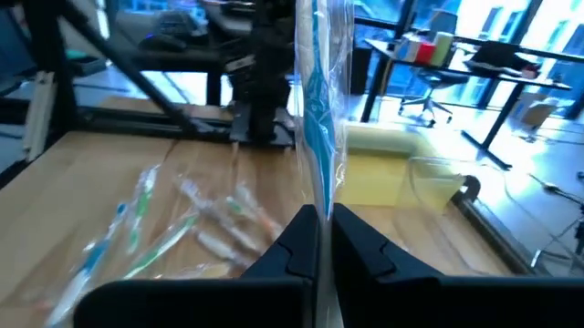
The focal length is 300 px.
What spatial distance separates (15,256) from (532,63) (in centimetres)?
322.8

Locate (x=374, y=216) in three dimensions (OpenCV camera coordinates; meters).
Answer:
(0.125, 0.087, 0.487)

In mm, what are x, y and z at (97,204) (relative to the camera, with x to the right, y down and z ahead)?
(-276, 56, 401)

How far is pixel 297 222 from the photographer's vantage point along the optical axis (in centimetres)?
8.6

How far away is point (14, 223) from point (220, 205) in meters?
0.242

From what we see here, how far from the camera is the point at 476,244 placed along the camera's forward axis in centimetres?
47.2

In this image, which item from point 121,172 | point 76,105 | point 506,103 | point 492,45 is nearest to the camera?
point 121,172

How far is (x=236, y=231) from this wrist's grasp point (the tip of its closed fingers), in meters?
0.311

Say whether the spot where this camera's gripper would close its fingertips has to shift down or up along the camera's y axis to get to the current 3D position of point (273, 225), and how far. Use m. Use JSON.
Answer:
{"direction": "down", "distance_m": 0.069}

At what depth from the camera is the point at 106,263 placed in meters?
0.326

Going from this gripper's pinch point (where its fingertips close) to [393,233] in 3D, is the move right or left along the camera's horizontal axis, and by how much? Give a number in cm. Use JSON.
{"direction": "right", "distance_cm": 13.7}

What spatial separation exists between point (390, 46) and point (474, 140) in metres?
1.506

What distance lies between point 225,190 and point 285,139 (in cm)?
18.7

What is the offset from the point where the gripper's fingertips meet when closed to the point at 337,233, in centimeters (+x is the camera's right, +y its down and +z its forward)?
(0.0, 0.1, -2.6)

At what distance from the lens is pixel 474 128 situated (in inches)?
133.62

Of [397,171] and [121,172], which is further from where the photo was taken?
[397,171]

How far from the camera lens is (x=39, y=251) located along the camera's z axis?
1.070ft

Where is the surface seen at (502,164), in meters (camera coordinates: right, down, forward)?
(1.902, 0.010, 2.741)

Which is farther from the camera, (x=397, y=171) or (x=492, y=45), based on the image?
(x=492, y=45)

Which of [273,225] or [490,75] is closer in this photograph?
[273,225]

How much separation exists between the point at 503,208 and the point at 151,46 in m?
2.362

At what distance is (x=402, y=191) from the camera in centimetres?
49.2

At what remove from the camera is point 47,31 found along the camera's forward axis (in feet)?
1.487

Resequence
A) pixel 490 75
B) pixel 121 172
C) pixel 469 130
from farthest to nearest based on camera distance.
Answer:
pixel 469 130, pixel 490 75, pixel 121 172

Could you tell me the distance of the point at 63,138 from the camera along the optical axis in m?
0.516

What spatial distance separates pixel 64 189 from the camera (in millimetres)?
413

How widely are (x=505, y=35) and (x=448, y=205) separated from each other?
4.075 metres
